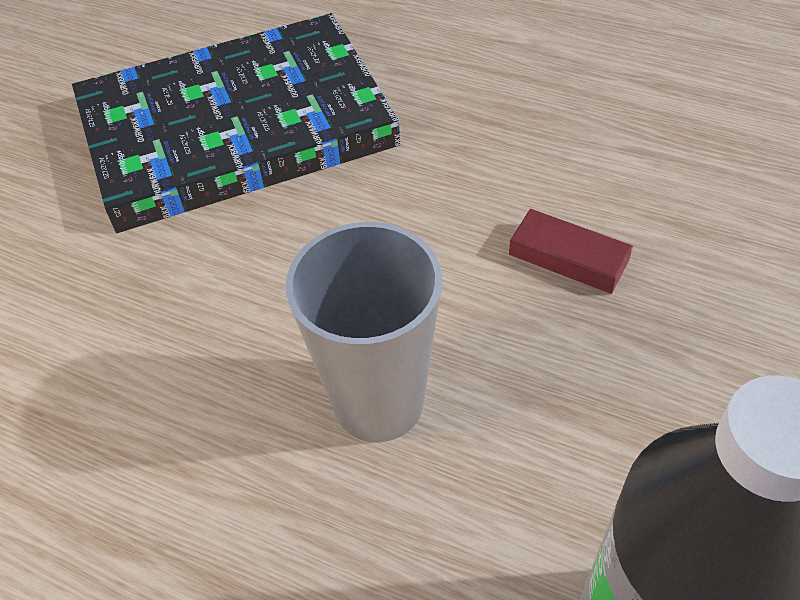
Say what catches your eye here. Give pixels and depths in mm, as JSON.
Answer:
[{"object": "cup", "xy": [368, 302], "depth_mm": 419}, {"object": "book", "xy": [230, 120], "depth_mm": 554}]

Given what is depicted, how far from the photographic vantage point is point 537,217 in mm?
499

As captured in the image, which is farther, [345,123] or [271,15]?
[271,15]

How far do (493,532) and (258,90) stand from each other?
1.094 feet

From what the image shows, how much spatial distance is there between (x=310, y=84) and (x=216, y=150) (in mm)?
83

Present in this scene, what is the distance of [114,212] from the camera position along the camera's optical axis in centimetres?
51.4

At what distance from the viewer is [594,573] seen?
0.317 m

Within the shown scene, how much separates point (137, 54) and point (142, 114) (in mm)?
101

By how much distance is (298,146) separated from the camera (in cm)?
53.6

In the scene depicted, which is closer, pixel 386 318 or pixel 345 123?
pixel 386 318

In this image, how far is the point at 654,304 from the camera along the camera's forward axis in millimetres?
476

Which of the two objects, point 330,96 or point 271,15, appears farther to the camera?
point 271,15

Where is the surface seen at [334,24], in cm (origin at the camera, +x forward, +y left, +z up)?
(61.3, 4.7, 19.8)

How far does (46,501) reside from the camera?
1.375ft

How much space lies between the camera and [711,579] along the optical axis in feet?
0.789

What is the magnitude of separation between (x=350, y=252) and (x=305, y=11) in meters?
0.340

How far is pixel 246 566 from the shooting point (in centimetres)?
39.5

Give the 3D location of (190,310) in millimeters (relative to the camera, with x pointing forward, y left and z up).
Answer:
(488, 120, -6)
